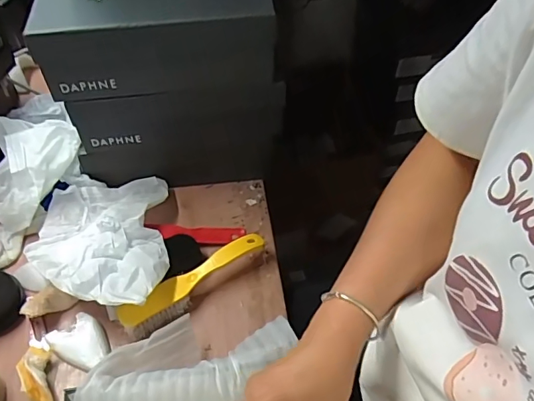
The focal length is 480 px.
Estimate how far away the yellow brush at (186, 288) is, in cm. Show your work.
Opposite edges: (123, 327), (265, 246)
Actual span parallel to the image plane ≈ 22.8 cm
Apparent span = sqrt((265 - 123)^2 + (327 - 246)^2) = 163 px
Depth = focal length * actual span / apparent span = 480 * 22.8 / 163 = 67.1 cm
